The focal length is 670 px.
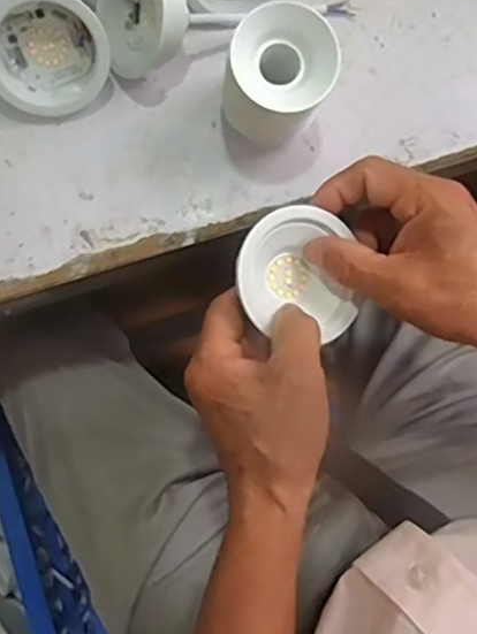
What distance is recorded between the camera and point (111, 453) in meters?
0.50

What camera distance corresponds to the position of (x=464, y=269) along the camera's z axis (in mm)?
323

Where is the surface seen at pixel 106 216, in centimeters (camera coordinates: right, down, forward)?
(-8.0, -6.1, 39.8)

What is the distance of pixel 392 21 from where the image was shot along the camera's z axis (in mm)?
421

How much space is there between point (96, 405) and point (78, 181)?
19.5 centimetres

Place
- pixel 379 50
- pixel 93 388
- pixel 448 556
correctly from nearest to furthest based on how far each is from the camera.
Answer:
pixel 448 556, pixel 379 50, pixel 93 388

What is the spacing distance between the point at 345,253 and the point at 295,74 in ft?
0.33

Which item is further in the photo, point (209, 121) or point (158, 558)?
point (158, 558)

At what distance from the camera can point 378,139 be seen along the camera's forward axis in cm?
41.1

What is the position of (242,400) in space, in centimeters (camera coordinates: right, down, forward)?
(0.2, 3.9, 32.2)

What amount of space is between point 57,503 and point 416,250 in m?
0.34

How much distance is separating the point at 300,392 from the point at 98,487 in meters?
0.24

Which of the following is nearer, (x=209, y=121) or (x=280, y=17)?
(x=280, y=17)

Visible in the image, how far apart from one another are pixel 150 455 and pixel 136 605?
10.0 centimetres

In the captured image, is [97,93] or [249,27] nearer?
[249,27]

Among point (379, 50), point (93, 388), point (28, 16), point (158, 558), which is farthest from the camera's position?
point (93, 388)

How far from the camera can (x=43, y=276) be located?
0.39 metres

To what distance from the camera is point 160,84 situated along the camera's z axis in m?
0.41

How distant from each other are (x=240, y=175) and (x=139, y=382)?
21.2 centimetres

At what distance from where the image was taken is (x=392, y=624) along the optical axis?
30.7cm

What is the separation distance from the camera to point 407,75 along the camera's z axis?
0.42 metres

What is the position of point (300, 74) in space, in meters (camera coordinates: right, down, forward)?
(0.033, -0.130, 0.351)

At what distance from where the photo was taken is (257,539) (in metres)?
0.32
